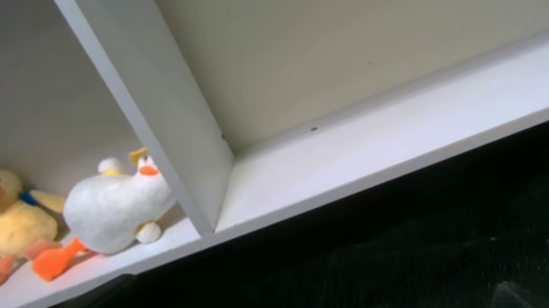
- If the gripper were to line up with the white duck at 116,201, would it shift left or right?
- left
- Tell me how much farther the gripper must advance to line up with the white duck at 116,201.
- 20.9cm
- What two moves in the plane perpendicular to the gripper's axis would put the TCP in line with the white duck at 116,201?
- left 19.1cm; down 11.1cm
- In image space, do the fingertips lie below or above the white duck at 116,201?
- below
